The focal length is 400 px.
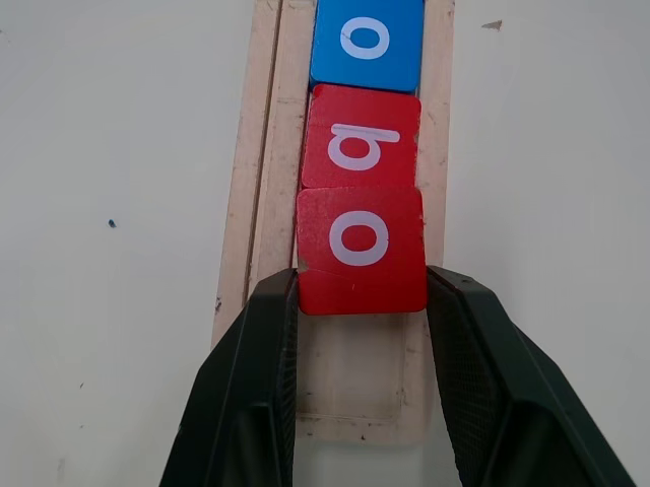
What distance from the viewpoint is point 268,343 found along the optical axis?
0.223ft

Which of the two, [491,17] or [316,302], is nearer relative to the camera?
[316,302]

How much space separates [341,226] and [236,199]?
3.9cm

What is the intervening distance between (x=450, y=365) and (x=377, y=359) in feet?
0.11

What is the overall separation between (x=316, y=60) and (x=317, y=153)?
0.093ft

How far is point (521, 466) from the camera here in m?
0.06

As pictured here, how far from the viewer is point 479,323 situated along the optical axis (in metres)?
0.07

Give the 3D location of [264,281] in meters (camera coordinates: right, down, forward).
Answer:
(-0.012, 0.009, 0.089)

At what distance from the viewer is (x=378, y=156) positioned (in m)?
0.11

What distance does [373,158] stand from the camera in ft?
0.37

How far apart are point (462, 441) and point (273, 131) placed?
0.305 feet

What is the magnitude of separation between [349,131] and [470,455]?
0.08 metres

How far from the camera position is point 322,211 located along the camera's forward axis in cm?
9.6

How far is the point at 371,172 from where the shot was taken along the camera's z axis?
11.2cm

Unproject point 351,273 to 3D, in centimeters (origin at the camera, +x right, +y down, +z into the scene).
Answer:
(0.7, 0.7, 9.3)

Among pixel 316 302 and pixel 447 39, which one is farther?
pixel 447 39

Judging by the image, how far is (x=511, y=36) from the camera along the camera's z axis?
0.490ft

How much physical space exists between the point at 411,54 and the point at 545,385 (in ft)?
0.32

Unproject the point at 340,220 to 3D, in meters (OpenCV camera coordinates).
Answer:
(0.005, -0.005, 0.095)

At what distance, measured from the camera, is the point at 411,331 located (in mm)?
111
